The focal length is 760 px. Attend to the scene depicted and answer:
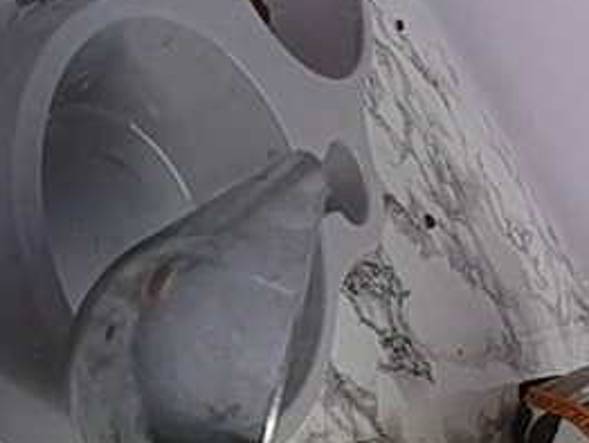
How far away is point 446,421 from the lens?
1.487ft

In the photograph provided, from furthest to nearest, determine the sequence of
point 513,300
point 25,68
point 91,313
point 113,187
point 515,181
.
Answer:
point 515,181 → point 513,300 → point 113,187 → point 25,68 → point 91,313

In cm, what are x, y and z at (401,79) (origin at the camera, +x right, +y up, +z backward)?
(7.6, 9.9, -52.7)

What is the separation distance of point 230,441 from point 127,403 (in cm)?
1.7

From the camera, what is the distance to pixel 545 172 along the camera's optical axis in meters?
0.827

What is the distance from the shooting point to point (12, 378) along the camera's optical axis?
0.160m

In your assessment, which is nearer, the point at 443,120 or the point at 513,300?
the point at 443,120

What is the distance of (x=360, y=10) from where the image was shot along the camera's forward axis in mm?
356

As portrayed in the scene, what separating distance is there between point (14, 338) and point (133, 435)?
0.057 m

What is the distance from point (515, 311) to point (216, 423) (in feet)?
1.855

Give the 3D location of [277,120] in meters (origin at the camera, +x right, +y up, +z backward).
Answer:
(-0.006, 0.035, -0.259)

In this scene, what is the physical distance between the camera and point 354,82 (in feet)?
1.052

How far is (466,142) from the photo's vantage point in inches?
24.77

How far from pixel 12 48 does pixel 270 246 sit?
0.097 metres

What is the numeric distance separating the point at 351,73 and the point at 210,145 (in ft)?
0.299

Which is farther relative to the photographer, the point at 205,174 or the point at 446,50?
the point at 446,50

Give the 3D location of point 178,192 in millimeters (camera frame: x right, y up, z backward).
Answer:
(-41, 10, -267)

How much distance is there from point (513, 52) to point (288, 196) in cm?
61.6

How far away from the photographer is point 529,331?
65.8 cm

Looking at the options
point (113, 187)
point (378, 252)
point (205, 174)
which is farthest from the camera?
point (378, 252)

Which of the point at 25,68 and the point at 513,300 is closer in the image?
the point at 25,68

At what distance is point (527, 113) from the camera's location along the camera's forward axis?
75.7 centimetres

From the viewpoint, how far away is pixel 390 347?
0.409 metres
